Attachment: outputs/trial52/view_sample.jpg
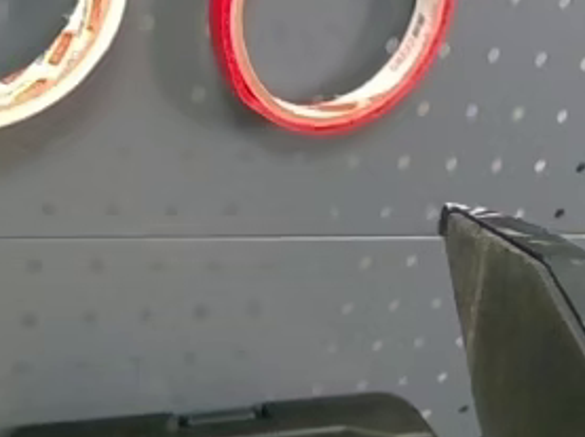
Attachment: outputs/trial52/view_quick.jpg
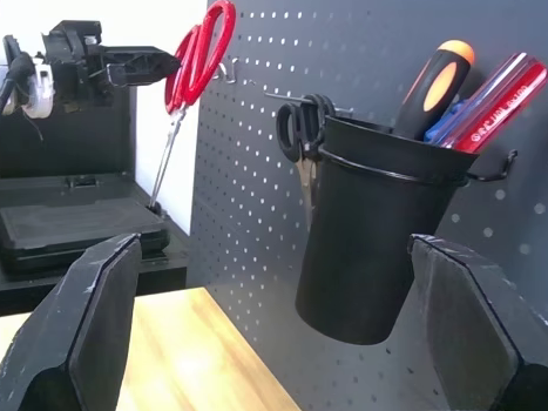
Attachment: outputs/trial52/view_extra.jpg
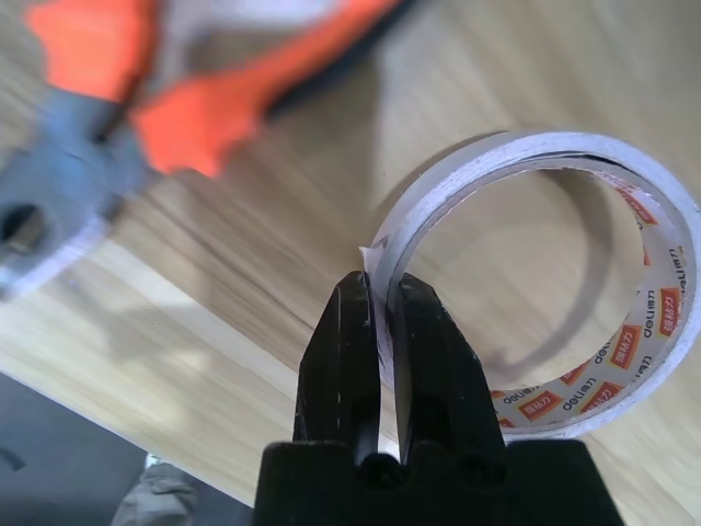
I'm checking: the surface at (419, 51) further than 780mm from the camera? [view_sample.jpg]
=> nope
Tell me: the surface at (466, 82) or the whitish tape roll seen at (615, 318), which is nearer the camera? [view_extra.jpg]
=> The surface at (466, 82) is closer.
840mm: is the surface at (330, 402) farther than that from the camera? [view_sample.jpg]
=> nope
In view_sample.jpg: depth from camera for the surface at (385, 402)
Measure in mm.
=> Maybe 409mm.
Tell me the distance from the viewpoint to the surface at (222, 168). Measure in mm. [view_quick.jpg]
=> Depth: 615mm.
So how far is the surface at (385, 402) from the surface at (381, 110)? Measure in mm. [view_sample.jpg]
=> The distance is about 157mm.
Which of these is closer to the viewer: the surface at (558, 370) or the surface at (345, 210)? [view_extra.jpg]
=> Going with the surface at (345, 210).
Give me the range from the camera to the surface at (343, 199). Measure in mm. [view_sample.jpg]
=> The depth is 347mm.
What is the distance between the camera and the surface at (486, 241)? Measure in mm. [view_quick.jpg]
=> Somewhere near 294mm.
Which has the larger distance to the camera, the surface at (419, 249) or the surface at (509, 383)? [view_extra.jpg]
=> The surface at (509, 383) is deeper.
